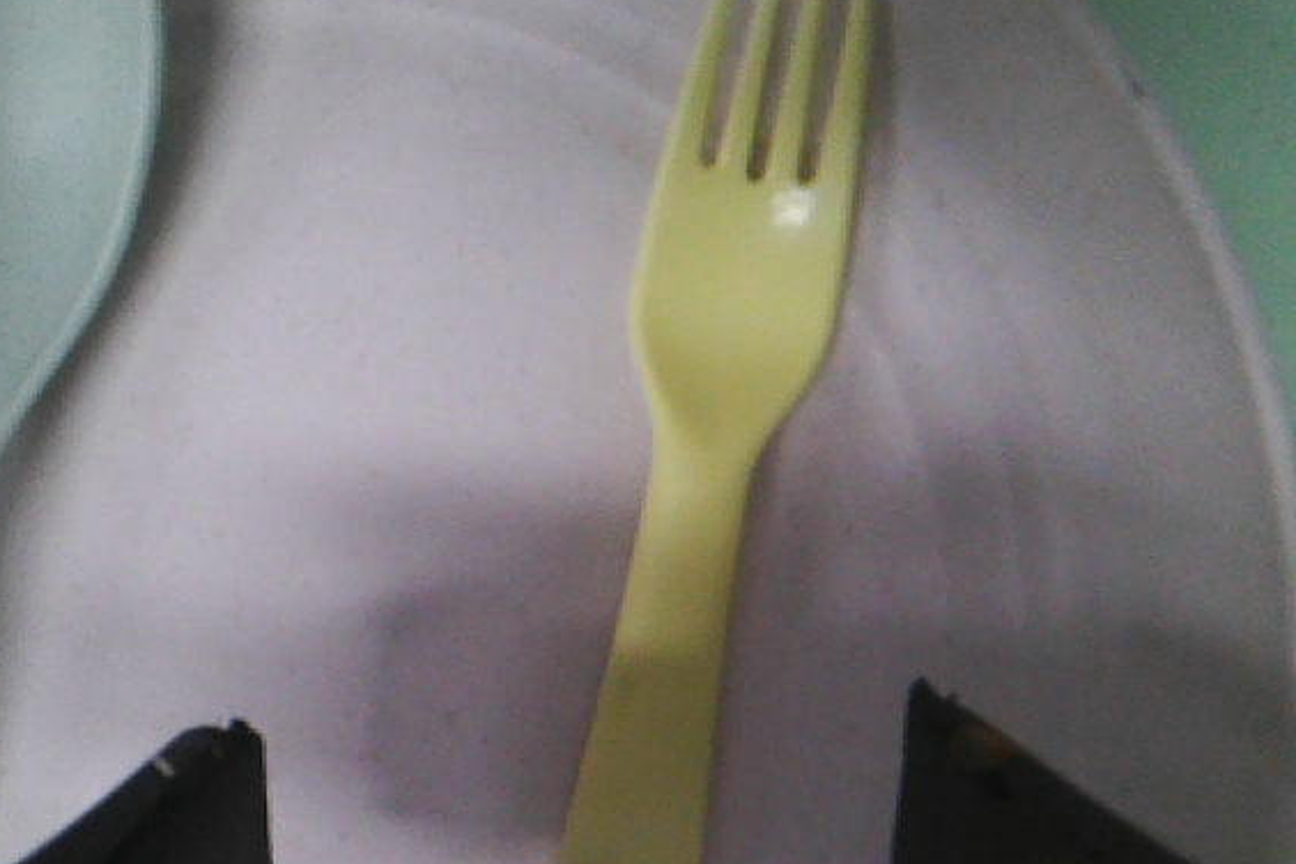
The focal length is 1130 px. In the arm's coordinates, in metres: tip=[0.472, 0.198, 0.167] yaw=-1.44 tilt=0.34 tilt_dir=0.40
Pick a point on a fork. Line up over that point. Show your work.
Fork: at (711, 543)
Where the gripper would land: (599, 738)
Offset right in the image ~ 0.014 m
Offset up in the image ~ 0.024 m
Image right, in the arm's axes = (cos(yaw), sin(yaw)) = (cos(-1.44), sin(-1.44)) = (0.130, -0.991)
Image up, in the arm's axes = (-sin(yaw), cos(yaw)) = (0.991, 0.130)
Move = offset right * image right + offset up * image up = 0.014 * (0.130, -0.991) + 0.024 * (0.991, 0.130) = (0.026, -0.011) m
Goal = tip + move = (0.472, 0.198) + (0.026, -0.011) = (0.498, 0.187) m
Distance to move = sqrt(0.026**2 + (-0.011)**2) = 0.028 m
Lined up to begin with (within 0.02 m)? 0.028 >= 0.02, so no
